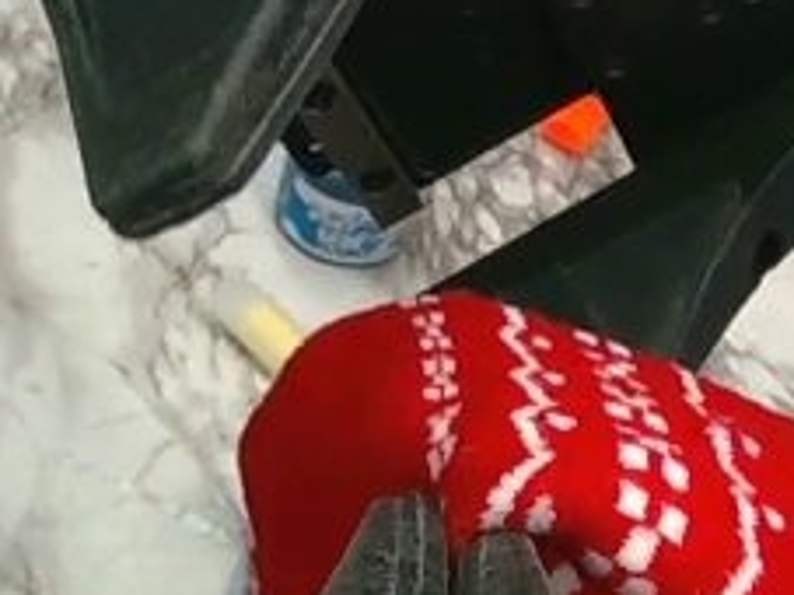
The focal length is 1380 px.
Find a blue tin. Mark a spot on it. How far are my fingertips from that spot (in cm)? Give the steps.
Where the fingertips would meet: pixel (457, 536), depth ≈ 14.9 cm
Blue tin: pixel (327, 222), depth ≈ 60.5 cm
Ahead = object depth - fingertip depth = 60.5 - 14.9 = 45.6 cm
Right of the fingertips ≈ -7.5 cm
Down from the fingertips ≈ -7.9 cm
Total distance = √(ahead² + right² + down²) = √(45.6² + (-7.5)² + (-7.9)²) = 46.9 cm
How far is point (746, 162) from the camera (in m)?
0.221
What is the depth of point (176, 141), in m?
0.125
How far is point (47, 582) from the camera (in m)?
0.486
